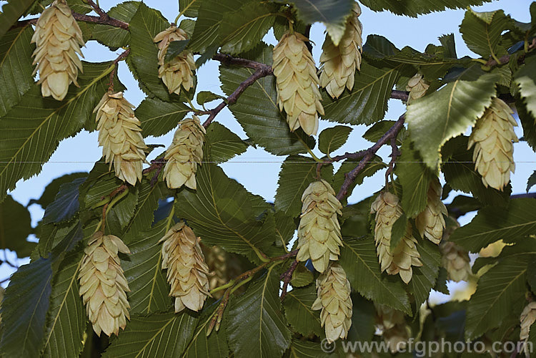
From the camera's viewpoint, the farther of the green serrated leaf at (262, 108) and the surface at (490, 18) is the green serrated leaf at (262, 108).
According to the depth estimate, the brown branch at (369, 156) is 384 millimetres from the camera.
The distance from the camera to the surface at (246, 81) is 379 millimetres.
